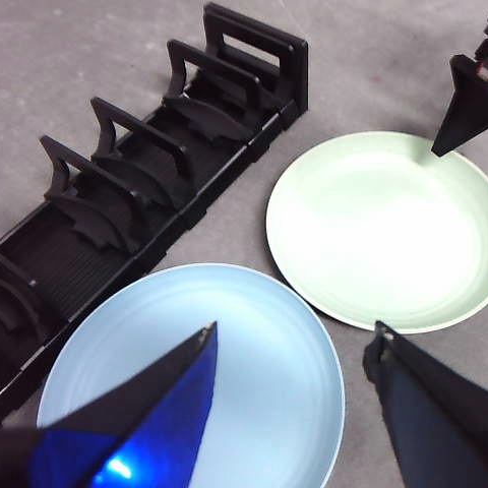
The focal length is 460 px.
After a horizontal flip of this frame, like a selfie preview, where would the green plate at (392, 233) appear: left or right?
left

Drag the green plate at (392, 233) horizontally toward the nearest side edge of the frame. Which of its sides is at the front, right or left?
right

